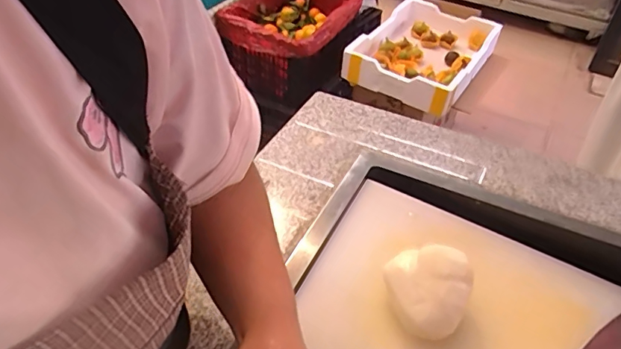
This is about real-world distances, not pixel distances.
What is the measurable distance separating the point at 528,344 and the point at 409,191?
239 mm

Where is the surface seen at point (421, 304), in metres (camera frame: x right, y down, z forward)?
(0.110, 0.129, 0.481)

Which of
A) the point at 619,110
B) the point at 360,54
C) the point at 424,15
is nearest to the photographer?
the point at 619,110

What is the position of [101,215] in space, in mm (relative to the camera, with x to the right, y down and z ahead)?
(-100, 20, 233)

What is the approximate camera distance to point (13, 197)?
206 mm

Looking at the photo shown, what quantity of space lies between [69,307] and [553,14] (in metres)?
2.386

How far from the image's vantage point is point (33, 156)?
8.15 inches

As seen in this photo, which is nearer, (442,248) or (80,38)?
(80,38)

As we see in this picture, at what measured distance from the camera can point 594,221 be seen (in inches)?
23.33

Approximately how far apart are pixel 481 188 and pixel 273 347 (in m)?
0.407

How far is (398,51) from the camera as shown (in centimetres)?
166.5

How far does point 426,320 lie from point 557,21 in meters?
2.113

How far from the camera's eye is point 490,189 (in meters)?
0.642

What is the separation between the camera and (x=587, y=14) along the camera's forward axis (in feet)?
6.672

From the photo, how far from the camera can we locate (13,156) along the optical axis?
20.2 cm

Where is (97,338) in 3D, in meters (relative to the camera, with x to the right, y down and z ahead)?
(-0.106, 0.082, 0.242)

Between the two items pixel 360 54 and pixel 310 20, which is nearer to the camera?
pixel 360 54

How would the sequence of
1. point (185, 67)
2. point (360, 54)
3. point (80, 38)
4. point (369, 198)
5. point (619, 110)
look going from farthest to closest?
point (360, 54) > point (619, 110) > point (369, 198) > point (185, 67) > point (80, 38)

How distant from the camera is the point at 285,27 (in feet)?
5.745

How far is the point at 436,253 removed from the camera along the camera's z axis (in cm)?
49.7

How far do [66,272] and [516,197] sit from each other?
559 millimetres

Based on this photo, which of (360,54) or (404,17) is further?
(404,17)

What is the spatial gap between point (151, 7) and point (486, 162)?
54.3 cm
